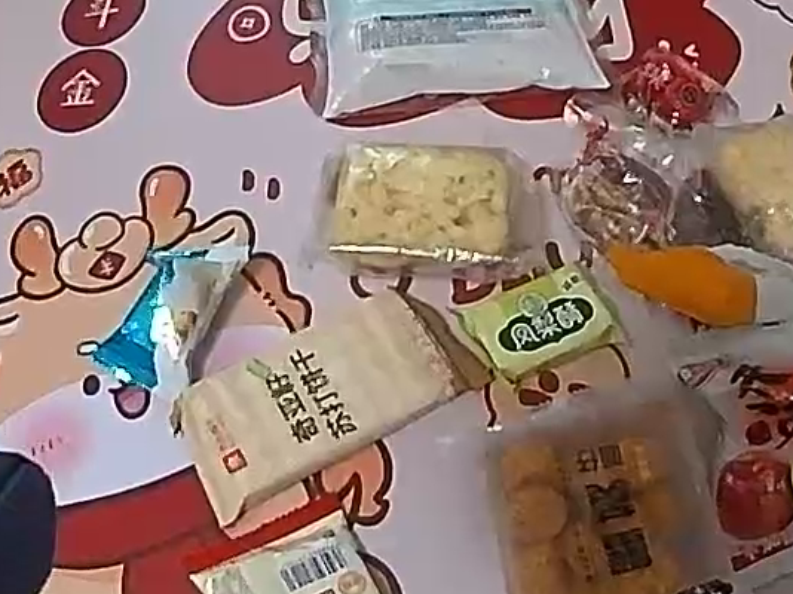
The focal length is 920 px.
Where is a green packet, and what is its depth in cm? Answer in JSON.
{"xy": [526, 327], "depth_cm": 39.6}
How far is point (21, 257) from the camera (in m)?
0.44
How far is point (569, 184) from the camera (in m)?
0.42
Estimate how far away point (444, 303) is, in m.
0.42
